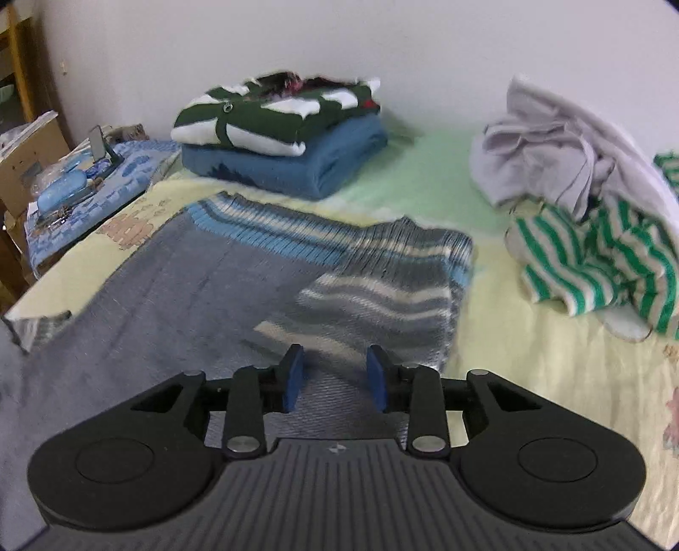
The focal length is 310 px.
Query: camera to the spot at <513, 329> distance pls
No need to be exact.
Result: Maybe 17 centimetres.
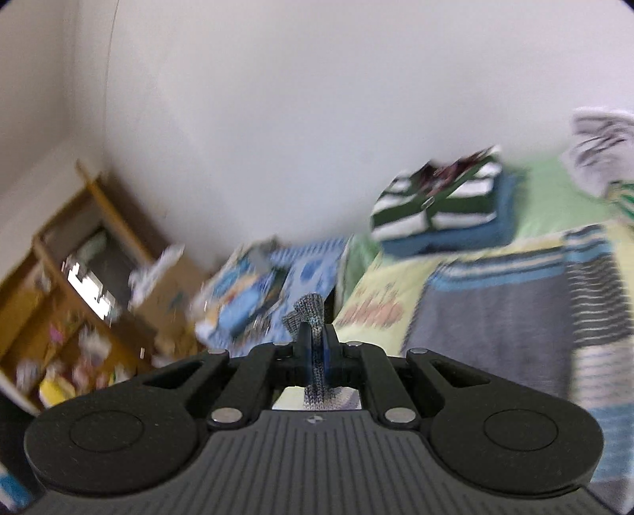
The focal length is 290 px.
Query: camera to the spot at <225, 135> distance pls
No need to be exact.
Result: Maybe 87 centimetres.
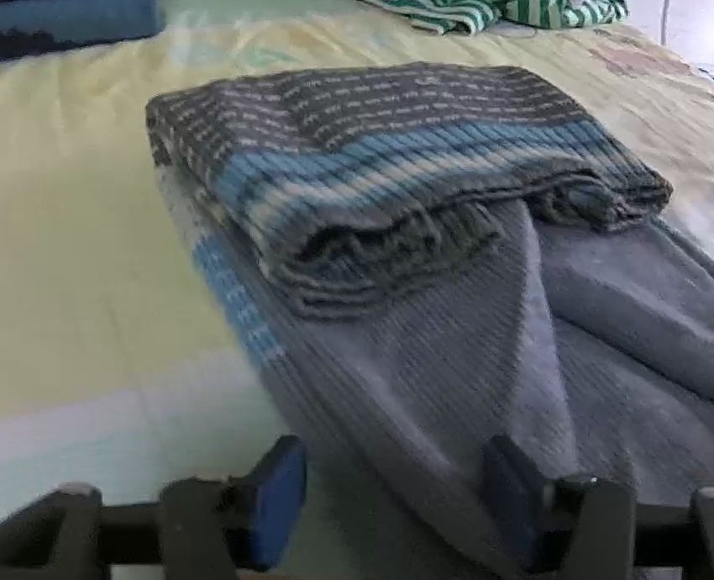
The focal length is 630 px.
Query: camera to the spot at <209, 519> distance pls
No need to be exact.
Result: Maybe 9 centimetres.
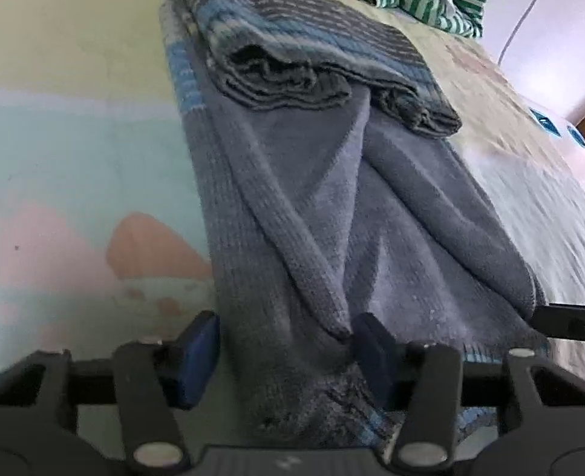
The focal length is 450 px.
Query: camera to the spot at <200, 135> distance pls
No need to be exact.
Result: Maybe 21 centimetres.
